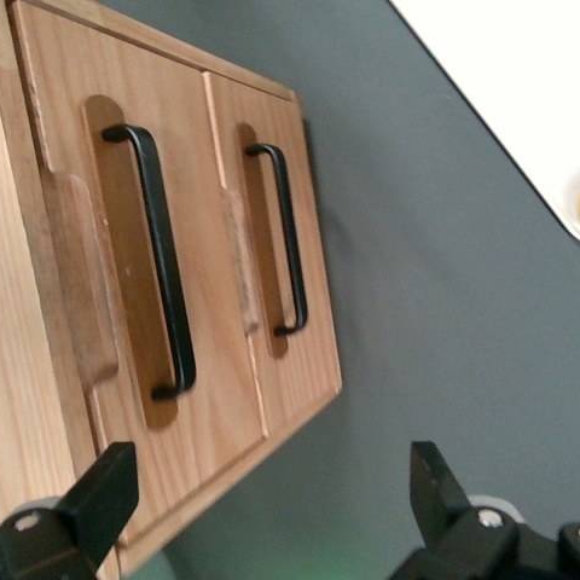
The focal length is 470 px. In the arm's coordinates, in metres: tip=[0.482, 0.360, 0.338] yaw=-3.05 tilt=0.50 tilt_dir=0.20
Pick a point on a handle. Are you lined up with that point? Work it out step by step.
Handle: at (184, 359)
Spot straight below the gripper: (463, 283)
Error right in the picture: about -0.114 m
Error up in the picture: about -0.010 m
Picture right, in the arm's axes = (cos(yaw), sin(yaw)) = (cos(-3.05), sin(-3.05)) = (-0.996, -0.091)
Picture up, in the arm's axes = (-sin(yaw), cos(yaw)) = (0.091, -0.996)
Move = error right * picture right + error up * picture up = -0.114 * (-0.996, -0.091) + (-0.010) * (0.091, -0.996) = (0.113, 0.020) m
Goal = tip + move = (0.482, 0.360) + (0.113, 0.020) = (0.595, 0.380) m
Distance to move = sqrt(0.113^2 + 0.020^2) = 0.115 m
Lined up (within 0.02 m)? 0.115 >= 0.02, so no
